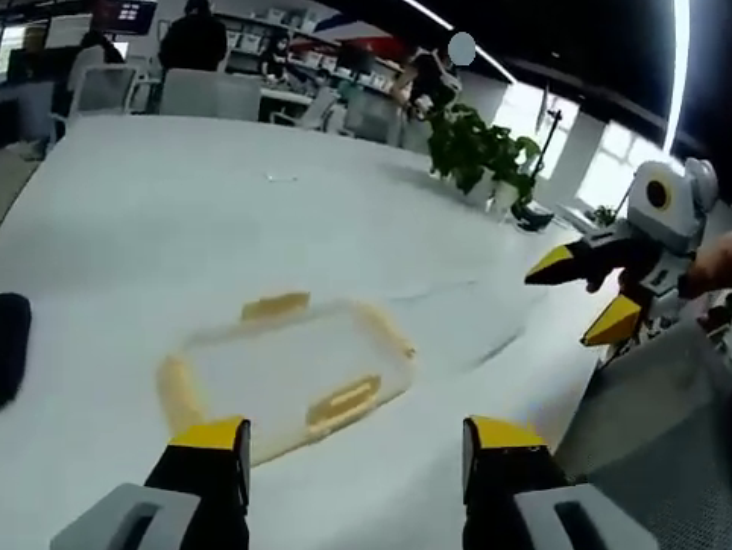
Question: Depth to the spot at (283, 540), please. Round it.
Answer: Maybe 5in.

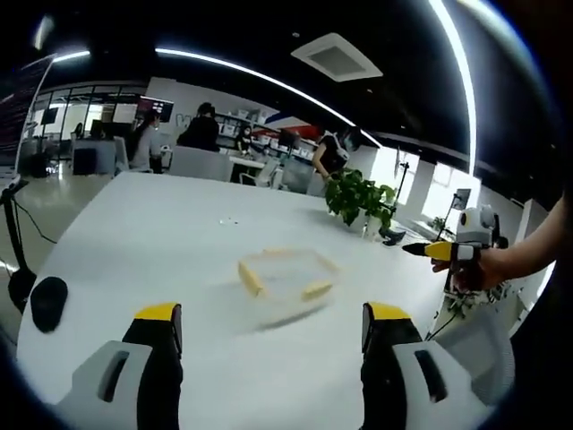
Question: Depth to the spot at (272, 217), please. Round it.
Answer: Maybe 30in.

